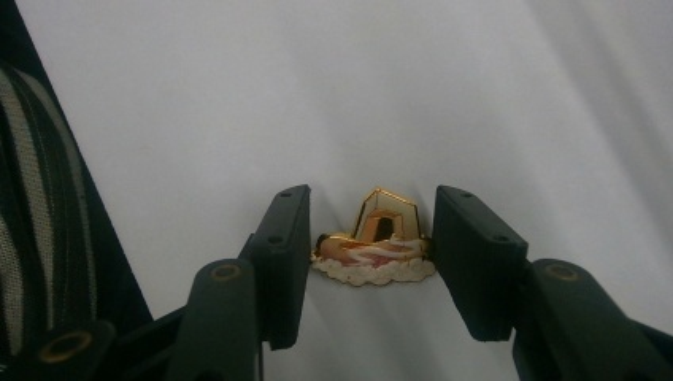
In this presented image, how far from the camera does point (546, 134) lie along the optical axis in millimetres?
115

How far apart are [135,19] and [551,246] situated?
158 millimetres

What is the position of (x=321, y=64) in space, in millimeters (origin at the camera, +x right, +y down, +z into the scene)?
(-5, -43, 116)

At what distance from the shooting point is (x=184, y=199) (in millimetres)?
111

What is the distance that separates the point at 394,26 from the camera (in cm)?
11.8

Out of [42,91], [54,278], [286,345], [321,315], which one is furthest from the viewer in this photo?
[42,91]

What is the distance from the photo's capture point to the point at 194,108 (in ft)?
0.37

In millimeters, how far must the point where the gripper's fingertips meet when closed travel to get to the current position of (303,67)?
52

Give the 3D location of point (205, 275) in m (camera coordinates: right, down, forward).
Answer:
(-0.026, 0.017, 0.067)

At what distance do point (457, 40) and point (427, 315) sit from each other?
9.2 centimetres

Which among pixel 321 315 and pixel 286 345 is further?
pixel 321 315

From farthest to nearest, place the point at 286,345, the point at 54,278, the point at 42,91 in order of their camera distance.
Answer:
1. the point at 42,91
2. the point at 54,278
3. the point at 286,345

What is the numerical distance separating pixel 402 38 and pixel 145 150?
0.09 m

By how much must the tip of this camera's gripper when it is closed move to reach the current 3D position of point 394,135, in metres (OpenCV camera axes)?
(0.010, -0.025, 0.002)

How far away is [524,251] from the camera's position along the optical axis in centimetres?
6.8

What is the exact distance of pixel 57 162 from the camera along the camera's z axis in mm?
190

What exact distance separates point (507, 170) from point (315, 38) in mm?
78

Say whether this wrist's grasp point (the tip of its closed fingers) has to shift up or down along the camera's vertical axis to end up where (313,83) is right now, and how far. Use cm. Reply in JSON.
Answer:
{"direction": "up", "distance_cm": 4.2}

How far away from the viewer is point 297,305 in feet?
0.25

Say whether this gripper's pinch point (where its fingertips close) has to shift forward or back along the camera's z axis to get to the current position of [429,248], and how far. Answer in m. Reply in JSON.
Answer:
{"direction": "back", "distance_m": 0.021}

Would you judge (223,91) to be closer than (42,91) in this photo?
Yes

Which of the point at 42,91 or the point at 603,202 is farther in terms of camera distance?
the point at 42,91

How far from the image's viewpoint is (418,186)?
0.11 m

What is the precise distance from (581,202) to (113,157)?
0.15m

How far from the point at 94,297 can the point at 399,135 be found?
18.7cm

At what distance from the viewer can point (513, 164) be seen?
0.11 meters

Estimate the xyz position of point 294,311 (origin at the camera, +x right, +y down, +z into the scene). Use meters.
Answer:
(-0.009, 0.026, 0.073)
